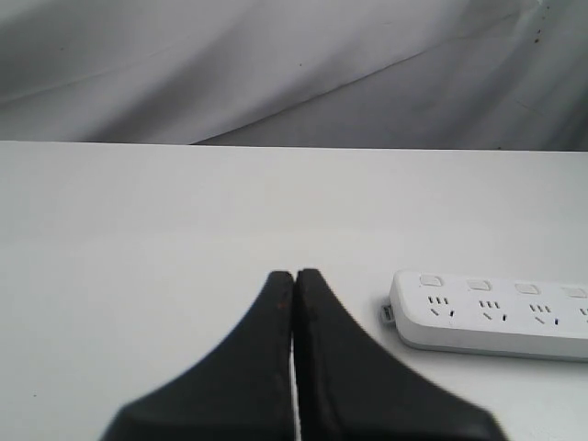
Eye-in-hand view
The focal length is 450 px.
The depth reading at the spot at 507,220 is 52 centimetres.
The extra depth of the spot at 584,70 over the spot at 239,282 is 63 centimetres.
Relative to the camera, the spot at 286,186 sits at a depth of 57 centimetres.
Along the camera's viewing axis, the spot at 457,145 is 107 centimetres out.
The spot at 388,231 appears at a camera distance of 49 centimetres.
